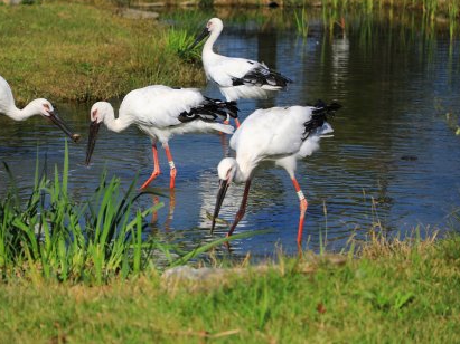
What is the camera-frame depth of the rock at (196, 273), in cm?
609.4
